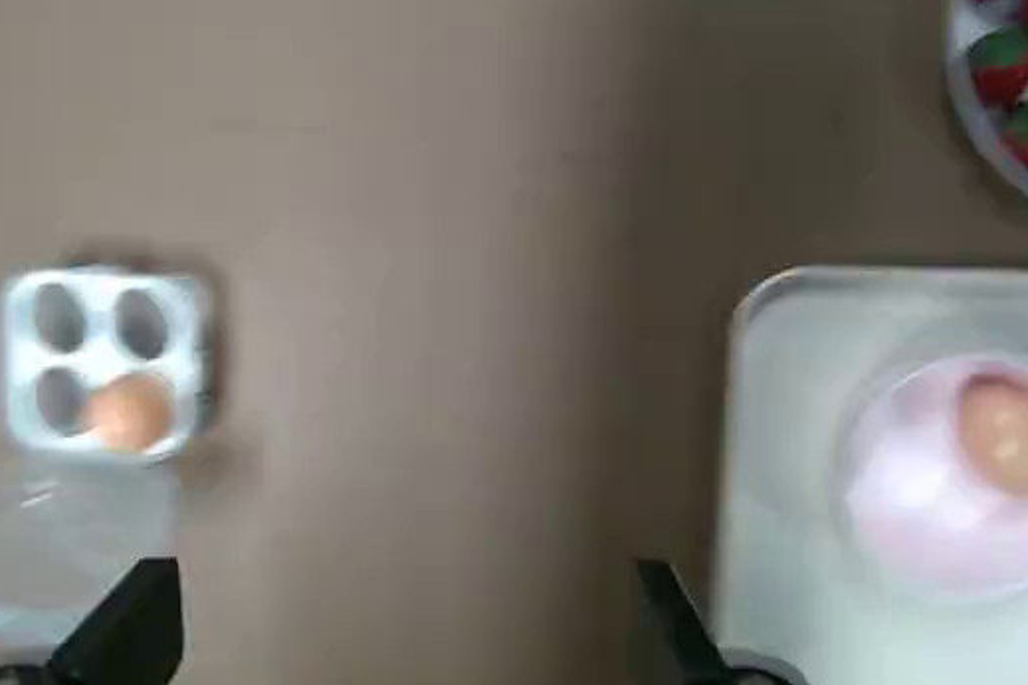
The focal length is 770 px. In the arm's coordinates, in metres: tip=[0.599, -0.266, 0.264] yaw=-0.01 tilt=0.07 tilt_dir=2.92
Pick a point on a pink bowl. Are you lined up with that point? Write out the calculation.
Pink bowl: pixel (943, 529)
Spot straight below the gripper: (478, 358)
Offset right in the picture ~ 0.245 m
Offset up in the picture ~ -0.086 m
Picture right, in the arm's axes = (cos(yaw), sin(yaw)) = (cos(-0.01), sin(-0.01)) = (1.000, -0.010)
Picture up, in the arm's axes = (-sin(yaw), cos(yaw)) = (0.010, 1.000)
Move = offset right * picture right + offset up * picture up = 0.245 * (1.000, -0.010) + (-0.086) * (0.010, 1.000) = (0.244, -0.088) m
New position = tip + move = (0.599, -0.266) + (0.244, -0.088) = (0.843, -0.354) m
Distance to move = sqrt(0.244**2 + (-0.088)**2) = 0.259 m
Lined up (within 0.02 m)? 0.259 >= 0.02, so no
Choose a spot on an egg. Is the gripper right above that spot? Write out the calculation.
Egg: pixel (127, 410)
Spot straight below the gripper: (478, 358)
Offset right in the picture ~ -0.181 m
Offset up in the picture ~ -0.022 m
Picture right, in the arm's axes = (cos(yaw), sin(yaw)) = (cos(-0.01), sin(-0.01)) = (1.000, -0.010)
Picture up, in the arm's axes = (-sin(yaw), cos(yaw)) = (0.010, 1.000)
Move = offset right * picture right + offset up * picture up = -0.181 * (1.000, -0.010) + (-0.022) * (0.010, 1.000) = (-0.181, -0.020) m
New position = tip + move = (0.599, -0.266) + (-0.181, -0.020) = (0.418, -0.286) m
Distance to move = sqrt((-0.181)**2 + (-0.020)**2) = 0.182 m
Lined up (within 0.02 m)? 0.182 >= 0.02, so no
